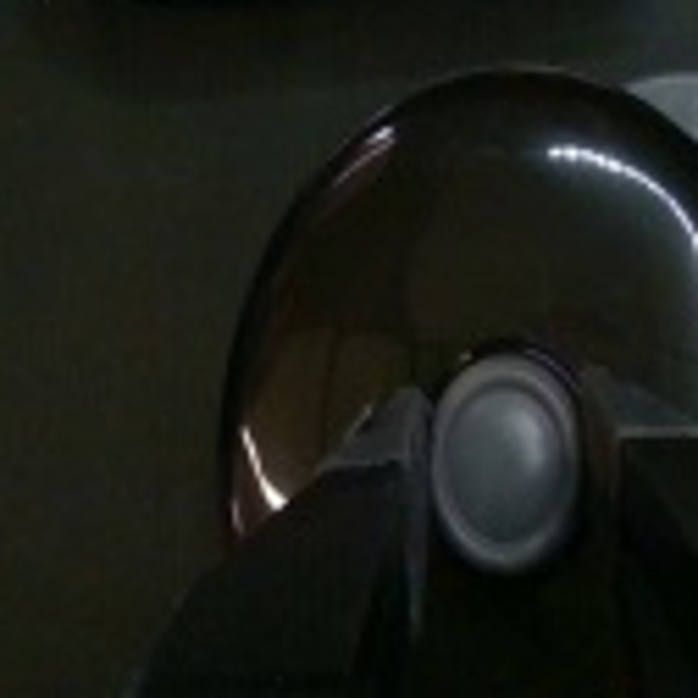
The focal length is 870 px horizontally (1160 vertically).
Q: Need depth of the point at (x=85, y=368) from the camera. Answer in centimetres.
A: About 26.3 cm.
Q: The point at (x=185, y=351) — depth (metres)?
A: About 0.256 m.
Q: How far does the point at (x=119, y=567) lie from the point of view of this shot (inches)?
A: About 10.2 in.
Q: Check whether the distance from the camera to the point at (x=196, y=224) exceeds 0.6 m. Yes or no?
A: No.
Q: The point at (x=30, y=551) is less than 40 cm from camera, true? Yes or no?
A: Yes.
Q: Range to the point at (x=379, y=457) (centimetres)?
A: About 11.6 cm.
